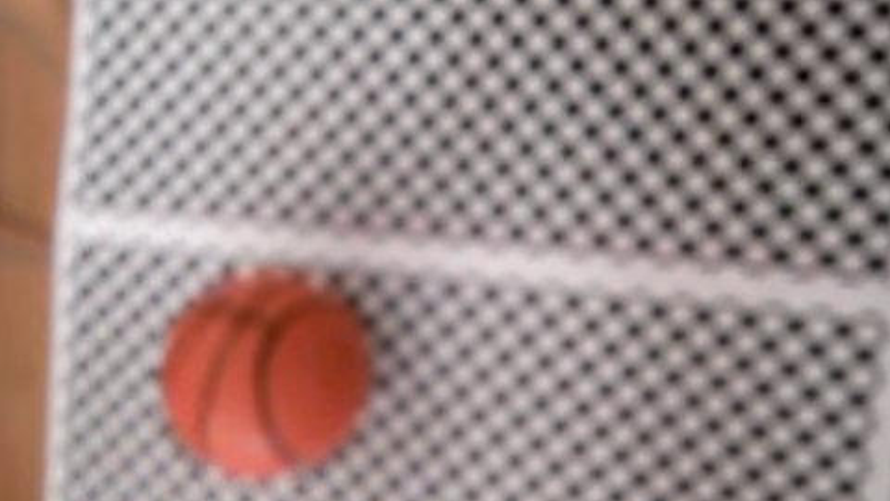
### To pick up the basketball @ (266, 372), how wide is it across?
It measures about 5.2 cm.

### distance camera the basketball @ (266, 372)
15.9 cm, roughly.

